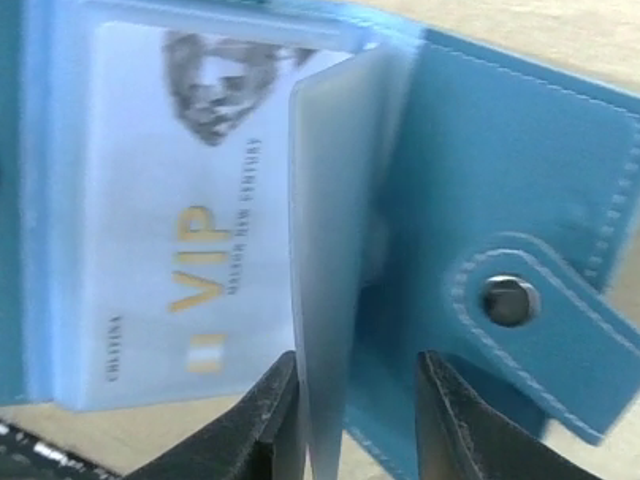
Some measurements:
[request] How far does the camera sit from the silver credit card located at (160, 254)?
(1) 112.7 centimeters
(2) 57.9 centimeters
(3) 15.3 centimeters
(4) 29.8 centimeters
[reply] (3)
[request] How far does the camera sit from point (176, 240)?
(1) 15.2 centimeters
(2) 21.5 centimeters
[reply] (1)
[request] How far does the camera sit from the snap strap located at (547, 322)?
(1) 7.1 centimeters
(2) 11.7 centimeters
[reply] (2)
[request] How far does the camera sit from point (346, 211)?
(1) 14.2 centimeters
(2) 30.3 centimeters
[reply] (1)
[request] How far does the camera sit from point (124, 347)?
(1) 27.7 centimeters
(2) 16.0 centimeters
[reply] (2)
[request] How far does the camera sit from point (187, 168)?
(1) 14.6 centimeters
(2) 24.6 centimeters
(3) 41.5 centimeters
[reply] (1)
